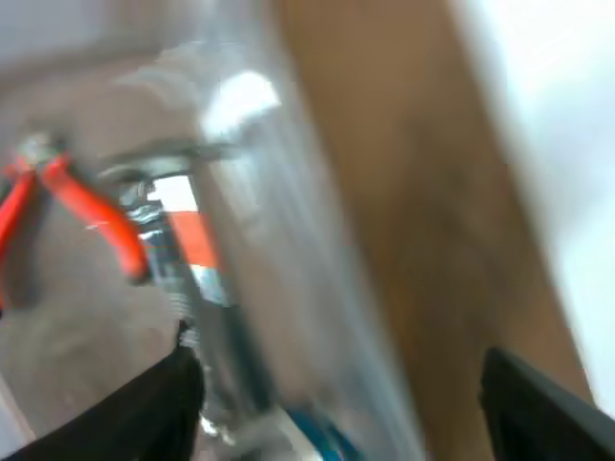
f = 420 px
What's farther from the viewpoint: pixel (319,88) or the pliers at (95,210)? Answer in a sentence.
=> Of pixel (319,88) and the pliers at (95,210), the one farther from the camera is pixel (319,88).
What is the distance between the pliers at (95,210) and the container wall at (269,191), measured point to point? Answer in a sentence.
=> The distance from the pliers at (95,210) to the container wall at (269,191) is 11.0 centimetres.
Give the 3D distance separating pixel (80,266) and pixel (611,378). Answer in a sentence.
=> The actual distance between pixel (80,266) and pixel (611,378) is close to 46.3 centimetres.
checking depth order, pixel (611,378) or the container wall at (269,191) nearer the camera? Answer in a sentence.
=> Between the container wall at (269,191) and pixel (611,378), the nearer to the camera turns out to be the container wall at (269,191).
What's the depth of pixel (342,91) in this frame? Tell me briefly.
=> In camera coordinates, pixel (342,91) has a depth of 32.2 centimetres.
